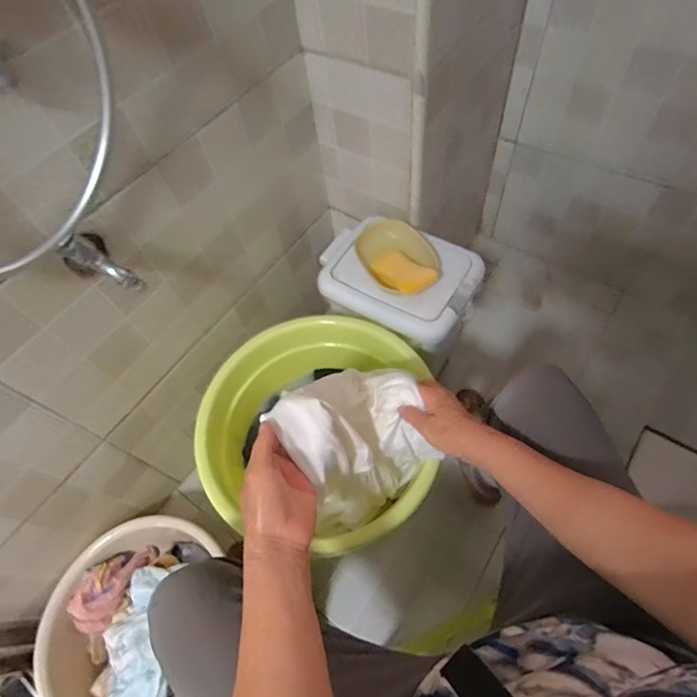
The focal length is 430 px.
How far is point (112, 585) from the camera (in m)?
0.74
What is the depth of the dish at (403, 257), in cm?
71.2
